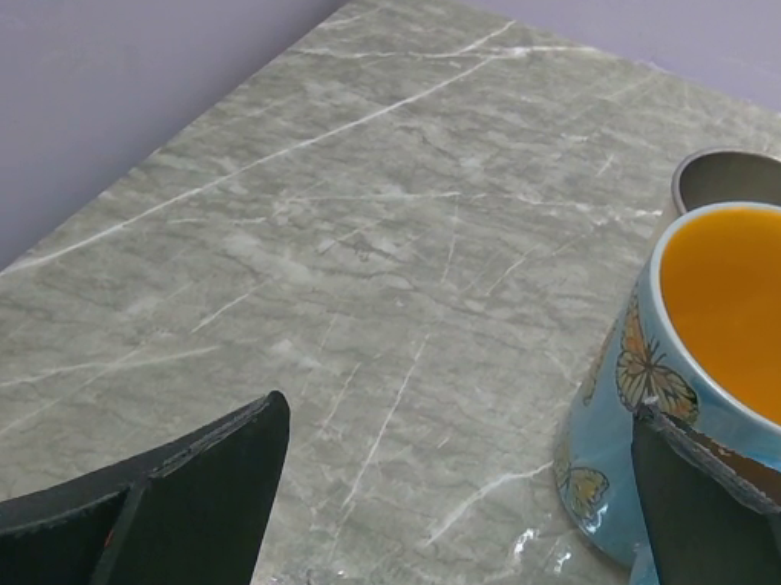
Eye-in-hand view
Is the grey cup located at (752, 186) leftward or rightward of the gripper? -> right
